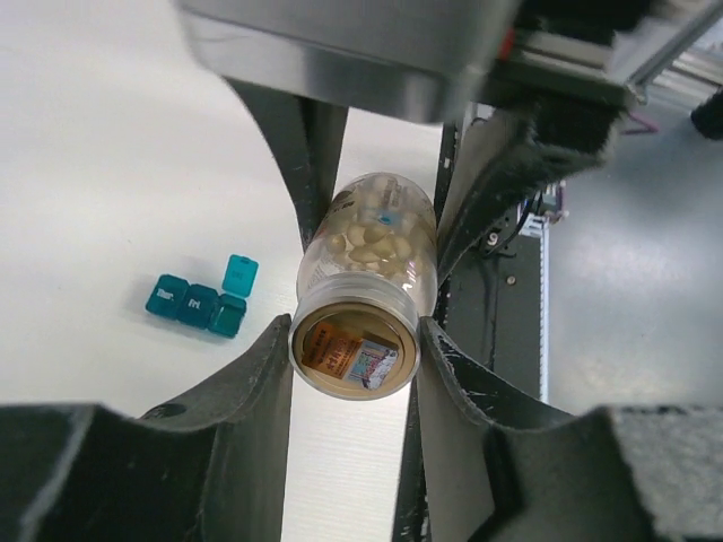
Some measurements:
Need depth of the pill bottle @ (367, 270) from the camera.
Approximately 14.1 cm

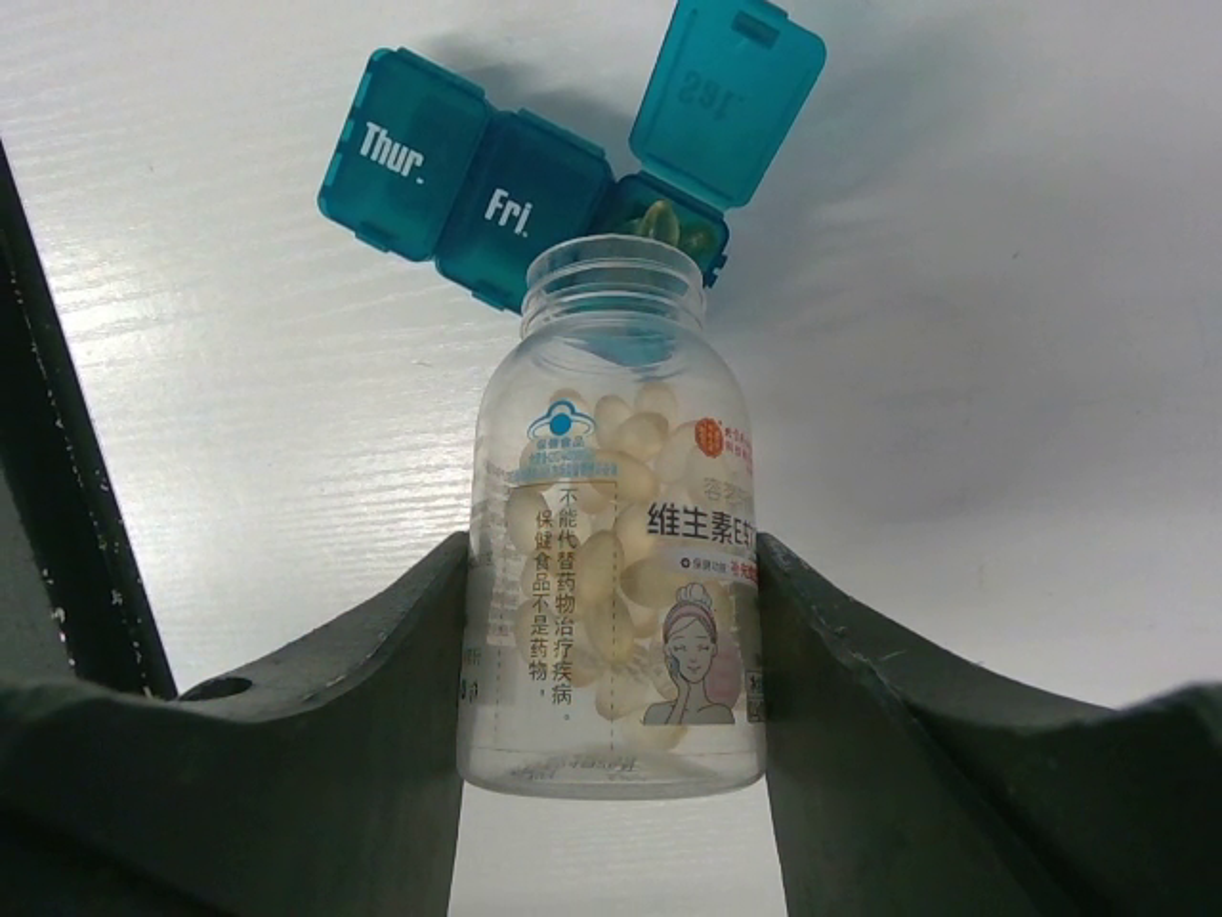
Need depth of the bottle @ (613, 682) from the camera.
Approximately 10.5 cm

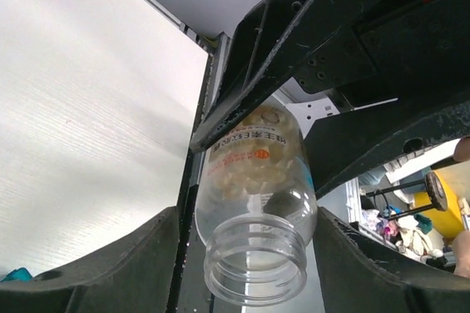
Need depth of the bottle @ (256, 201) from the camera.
Approximately 11.5 cm

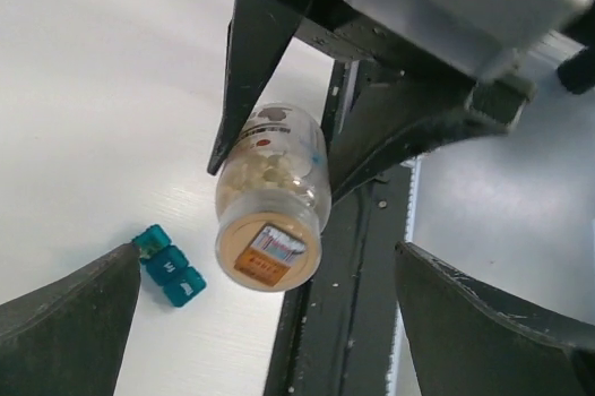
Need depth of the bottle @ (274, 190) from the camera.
Approximately 17.3 cm

